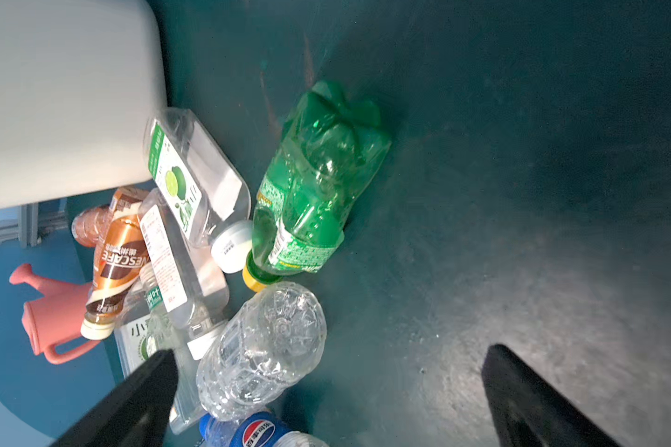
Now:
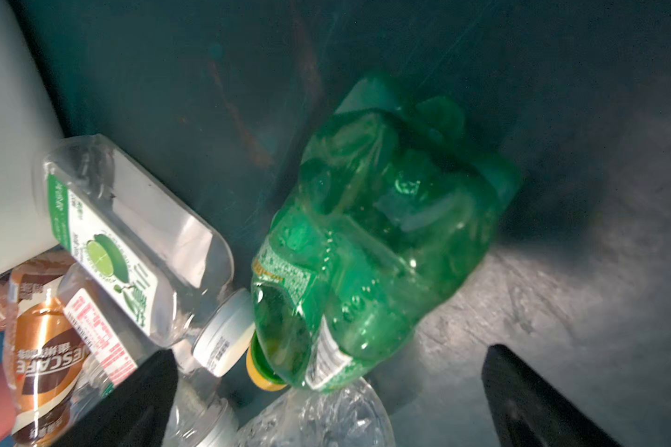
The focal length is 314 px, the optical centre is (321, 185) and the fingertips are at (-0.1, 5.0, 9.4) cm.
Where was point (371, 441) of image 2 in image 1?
[308, 321]
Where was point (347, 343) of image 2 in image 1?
[291, 227]
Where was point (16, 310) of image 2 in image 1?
[112, 216]
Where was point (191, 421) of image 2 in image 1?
[199, 319]
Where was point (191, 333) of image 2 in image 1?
[213, 237]
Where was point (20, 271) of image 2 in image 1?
[120, 192]
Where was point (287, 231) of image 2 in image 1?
[275, 167]
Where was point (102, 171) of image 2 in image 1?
[186, 130]
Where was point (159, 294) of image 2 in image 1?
[200, 207]
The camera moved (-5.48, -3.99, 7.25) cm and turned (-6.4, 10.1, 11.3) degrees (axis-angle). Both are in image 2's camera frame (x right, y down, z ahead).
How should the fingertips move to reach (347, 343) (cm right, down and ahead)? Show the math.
Same point in image 1: (291, 227)
Lens distortion: small
Corrected for the turn = (291, 227) rotated by (6.4, -10.1, -11.3) degrees = (240, 203)
Disparity in y = 203 − 343 = -140 px
Pixels from centre = 203 − 185 = 18 px
Depth = (focal length × move down − pixels from centre × move ahead) ÷ disparity = (314 × (-3.99) − 18 × 7.25) ÷ (-140) = (-1252.86 − 130.5) ÷ (-140) = -1383.36 ÷ (-140) = 9.9 cm
Right of the camera ≈ 0.8 cm
Down from the camera ≈ 4.7 cm
From the fingertips = (right, down, depth) − fingertips = (0.8, 4.7, 9.9) − (-0.1, 5.0, 9.4) = (0.9, -0.3, 0.5) cm
Between the fingers? maybe
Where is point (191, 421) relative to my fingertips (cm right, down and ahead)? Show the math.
Same point in image 1: (199, 319)
Lens distortion: small
Corrected for the turn = (199, 319) rotated by (6.4, -10.1, -11.3) degrees = (165, 315)
Disparity in y = 315 − 421 = -106 px
Pixels from centre = 315 − 185 = 130 px
Depth = (focal length × move down − pixels from centre × move ahead) ÷ disparity = (314 × (-3.99) − 130 × 7.25) ÷ (-106) = (-1252.86 − 942.5) ÷ (-106) = -2195.36 ÷ (-106) = 20.7 cm
Right of the camera ≈ -8.6 cm
Down from the camera ≈ 14.6 cm
From the fingertips = (right, down, depth) − fingertips = (-8.6, 14.6, 20.7) − (-0.1, 5.0, 9.4) = (-8.5, 9.6, 11.3) cm
Between the fingers? no
